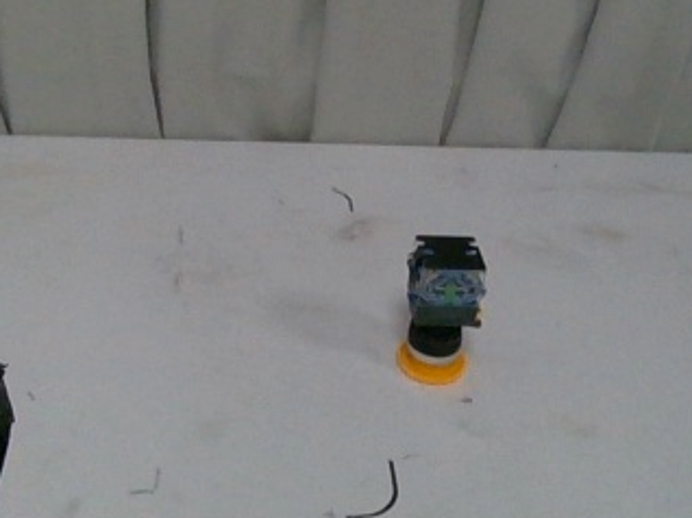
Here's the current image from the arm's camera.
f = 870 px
<question>Camera-to-spot at pixel (107, 321) range? Roughly is fine.</question>
<answer>20 inches.</answer>
<question>Judging by depth only, is the yellow button nearer to the viewer than the spot at pixel (606, 220)? Yes or no?</question>
<answer>Yes.</answer>
